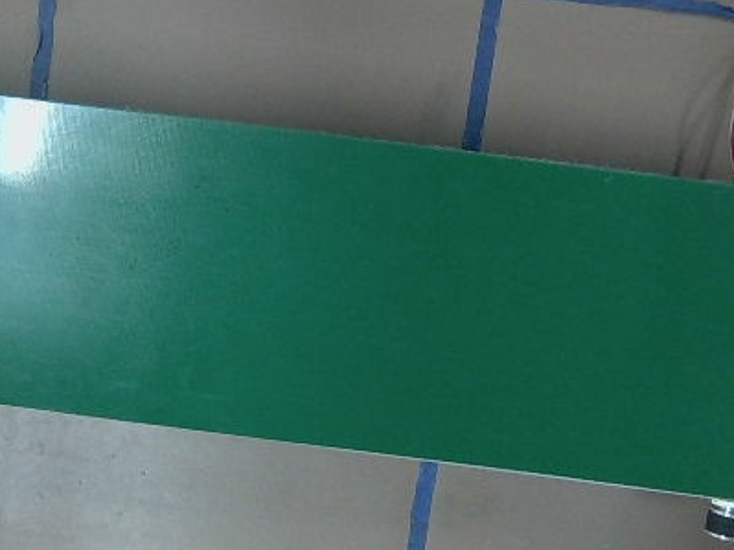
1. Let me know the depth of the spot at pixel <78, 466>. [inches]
That's 19.1 inches.
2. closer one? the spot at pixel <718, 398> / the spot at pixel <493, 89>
That would be the spot at pixel <718, 398>.
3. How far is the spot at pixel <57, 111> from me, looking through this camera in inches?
It's about 16.1 inches away.
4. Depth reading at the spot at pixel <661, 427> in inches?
16.0 inches from the camera.
